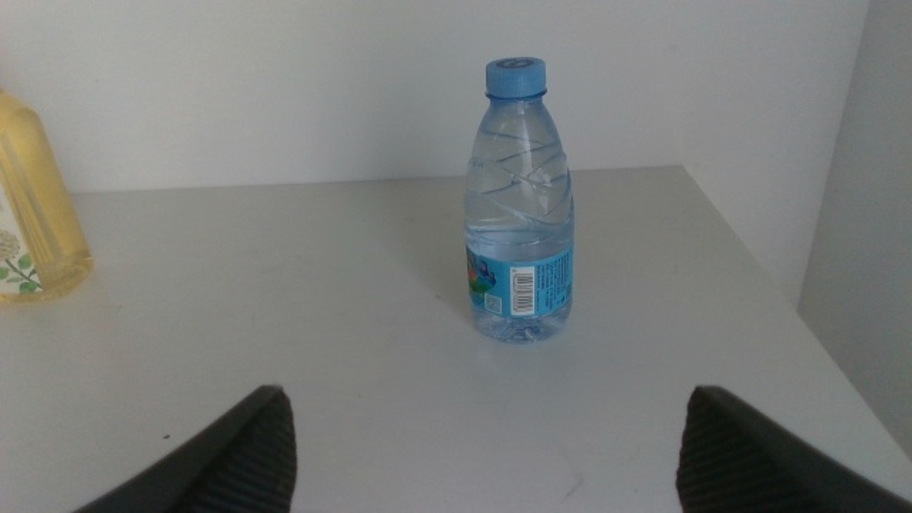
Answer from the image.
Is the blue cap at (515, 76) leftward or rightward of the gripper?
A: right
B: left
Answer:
A
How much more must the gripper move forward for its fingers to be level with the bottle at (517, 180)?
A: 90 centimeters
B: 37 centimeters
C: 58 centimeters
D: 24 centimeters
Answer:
D
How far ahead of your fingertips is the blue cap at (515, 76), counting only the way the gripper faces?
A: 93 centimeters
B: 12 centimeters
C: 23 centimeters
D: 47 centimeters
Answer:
C
